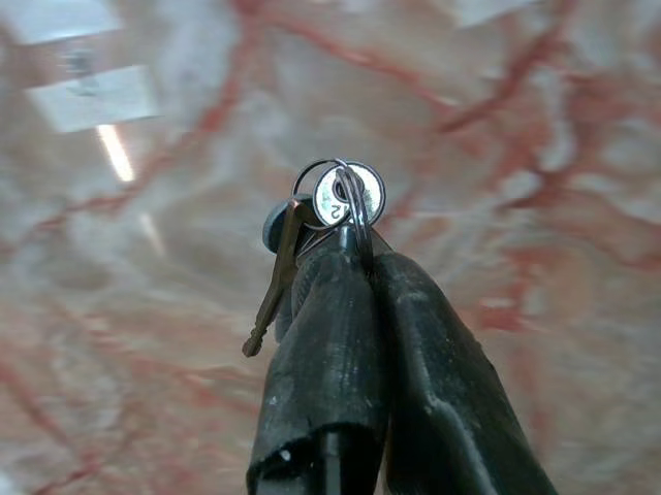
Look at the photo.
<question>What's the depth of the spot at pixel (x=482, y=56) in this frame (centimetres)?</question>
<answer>27.1 centimetres</answer>
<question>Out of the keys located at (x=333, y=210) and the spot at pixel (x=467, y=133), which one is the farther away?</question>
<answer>the spot at pixel (x=467, y=133)</answer>
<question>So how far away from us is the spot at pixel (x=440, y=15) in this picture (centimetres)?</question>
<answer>26.0 centimetres</answer>
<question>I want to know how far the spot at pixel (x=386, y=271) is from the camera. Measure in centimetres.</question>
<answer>8.1 centimetres</answer>
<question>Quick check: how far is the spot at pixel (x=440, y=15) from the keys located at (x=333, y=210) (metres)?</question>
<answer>0.219 metres</answer>
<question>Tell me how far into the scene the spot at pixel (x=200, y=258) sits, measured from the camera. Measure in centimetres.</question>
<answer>36.3 centimetres</answer>
